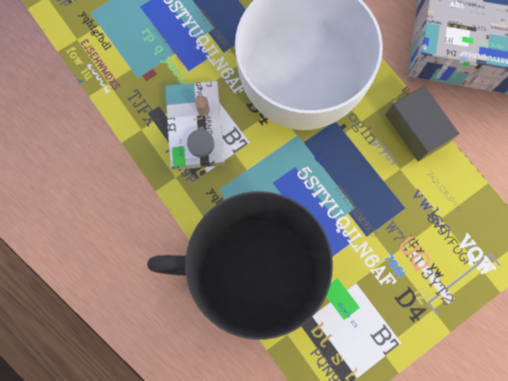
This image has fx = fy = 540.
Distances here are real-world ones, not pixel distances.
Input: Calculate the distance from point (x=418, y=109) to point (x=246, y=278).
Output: 20cm.
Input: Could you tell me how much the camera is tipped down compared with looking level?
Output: 77 degrees.
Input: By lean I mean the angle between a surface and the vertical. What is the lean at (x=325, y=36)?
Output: 90 degrees.
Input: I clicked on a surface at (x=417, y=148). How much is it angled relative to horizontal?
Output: 90 degrees.
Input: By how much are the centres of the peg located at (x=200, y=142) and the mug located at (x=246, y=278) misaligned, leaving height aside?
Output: 12cm.
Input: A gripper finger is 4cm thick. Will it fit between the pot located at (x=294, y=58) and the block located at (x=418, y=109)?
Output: No.
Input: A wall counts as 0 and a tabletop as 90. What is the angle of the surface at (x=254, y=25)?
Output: 5 degrees.
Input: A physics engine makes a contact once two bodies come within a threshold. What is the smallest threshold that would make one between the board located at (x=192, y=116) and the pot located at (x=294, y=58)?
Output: 2cm.
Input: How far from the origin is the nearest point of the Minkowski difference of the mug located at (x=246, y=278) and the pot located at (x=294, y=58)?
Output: 7cm.
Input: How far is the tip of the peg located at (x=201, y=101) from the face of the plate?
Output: 2cm.
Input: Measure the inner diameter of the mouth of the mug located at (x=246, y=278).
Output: 9cm.
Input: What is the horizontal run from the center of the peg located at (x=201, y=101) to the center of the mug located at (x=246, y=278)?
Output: 15cm.
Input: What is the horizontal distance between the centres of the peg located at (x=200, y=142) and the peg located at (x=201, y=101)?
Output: 3cm.
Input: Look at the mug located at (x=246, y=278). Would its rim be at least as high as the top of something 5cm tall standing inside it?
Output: Yes.
